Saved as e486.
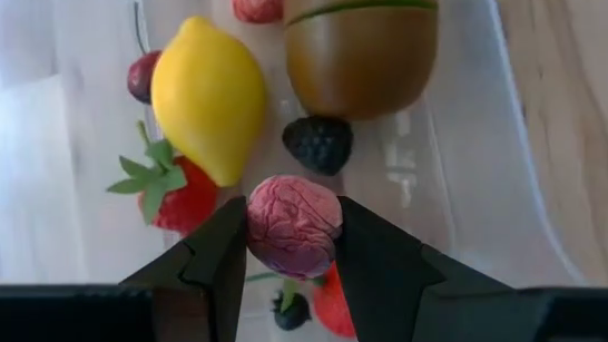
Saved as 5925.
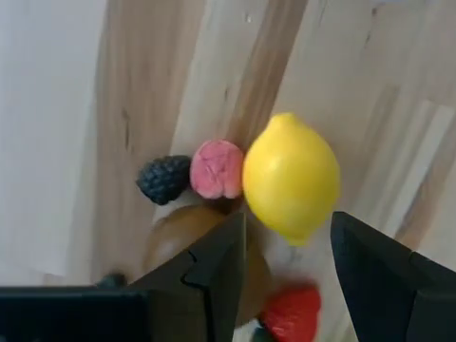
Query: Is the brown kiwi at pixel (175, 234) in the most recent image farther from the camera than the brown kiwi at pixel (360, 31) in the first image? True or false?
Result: true
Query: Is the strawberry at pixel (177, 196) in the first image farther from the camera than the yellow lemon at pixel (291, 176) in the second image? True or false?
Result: true
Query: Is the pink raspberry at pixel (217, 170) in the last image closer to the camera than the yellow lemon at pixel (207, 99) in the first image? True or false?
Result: false
